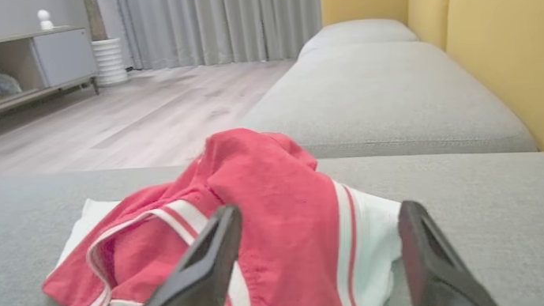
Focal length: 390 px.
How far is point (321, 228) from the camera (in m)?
0.23
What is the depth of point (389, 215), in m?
0.27
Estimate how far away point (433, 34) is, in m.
1.65
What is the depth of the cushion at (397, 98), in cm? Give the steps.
Real size ≈ 49.4 cm
Edge pixels: (257, 103), (493, 95)
Size in the image = √((493 - 257)² + (103 - 95)²) = 236 px
Depth = focal length × real size / size in the image = 390 × 49.4 / 236 = 81.6 cm
